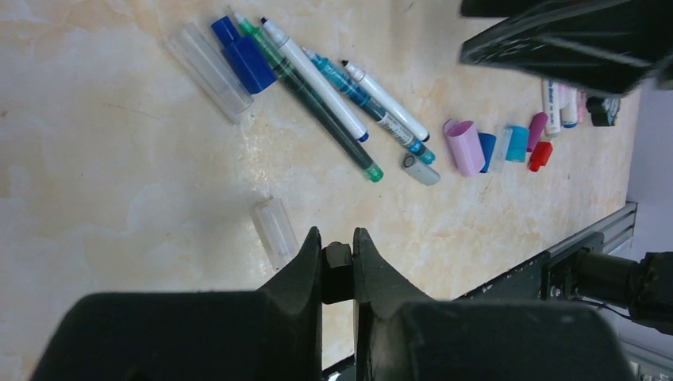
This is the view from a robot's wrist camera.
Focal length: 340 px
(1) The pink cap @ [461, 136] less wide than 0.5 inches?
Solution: no
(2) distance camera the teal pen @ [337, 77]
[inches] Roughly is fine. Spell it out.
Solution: seven inches
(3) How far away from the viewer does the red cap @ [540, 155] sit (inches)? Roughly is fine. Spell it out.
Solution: fourteen inches
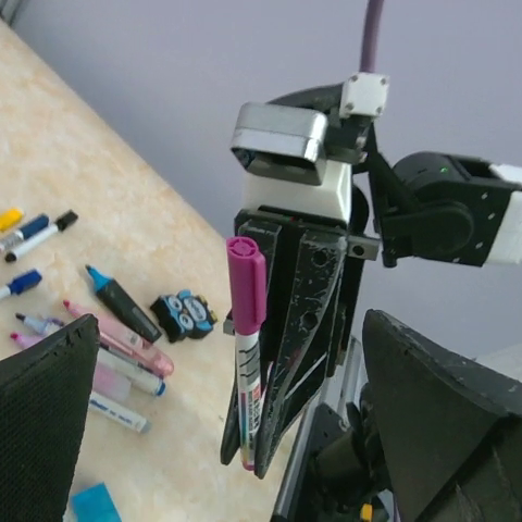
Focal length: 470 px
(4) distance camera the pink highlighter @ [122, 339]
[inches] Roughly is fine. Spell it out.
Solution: seventeen inches
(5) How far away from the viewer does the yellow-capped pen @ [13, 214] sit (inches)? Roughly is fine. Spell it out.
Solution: seventeen inches
